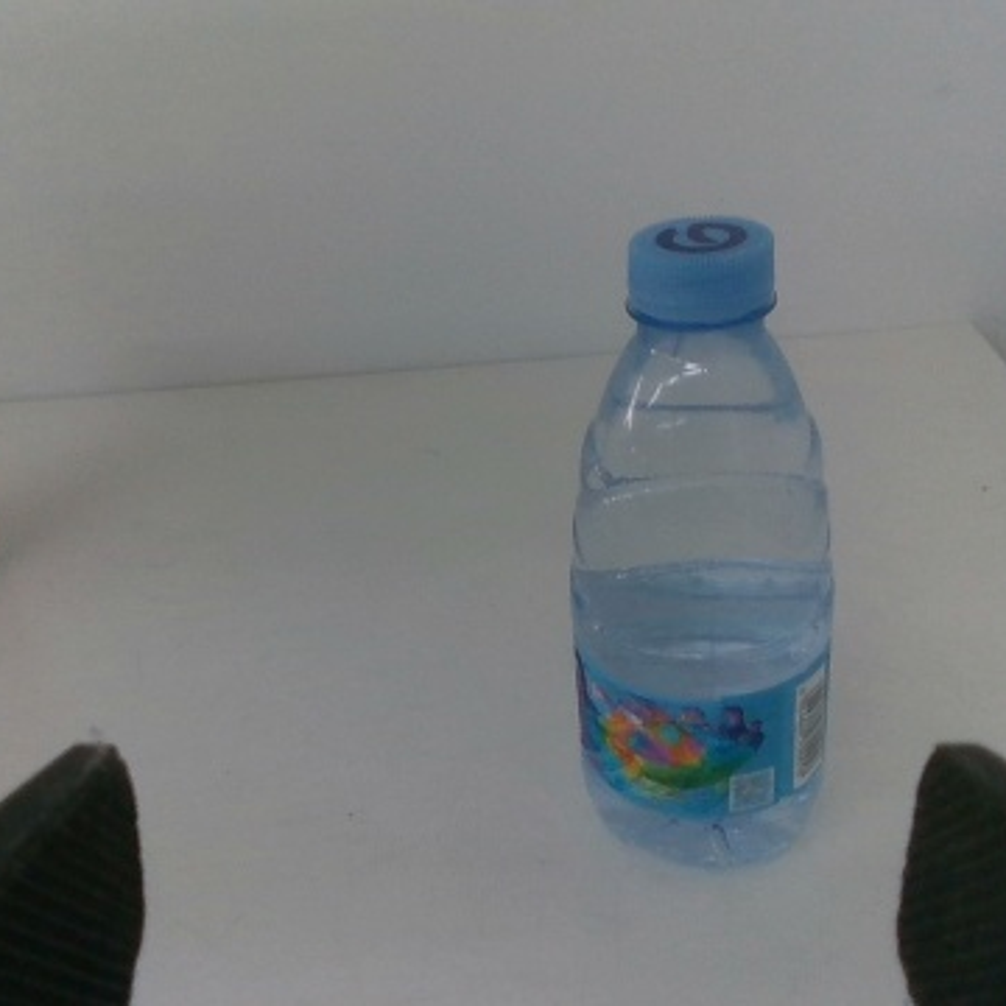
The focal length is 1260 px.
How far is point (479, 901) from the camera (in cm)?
33.3
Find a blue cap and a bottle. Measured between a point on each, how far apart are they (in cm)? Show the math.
Blue cap: pixel (700, 255), depth ~ 25.3 cm
Bottle: pixel (700, 507), depth ~ 28.1 cm
Offset across the image ~ 5.1 cm
Depth offset = 28.1 - 25.3 = 2.8 cm
Total distance = sqrt(offset across the image**2 + depth offset**2) = sqrt(5.1**2 + 2.8**2) = 5.8 cm
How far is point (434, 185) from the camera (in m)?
0.596
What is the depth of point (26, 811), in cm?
9.9
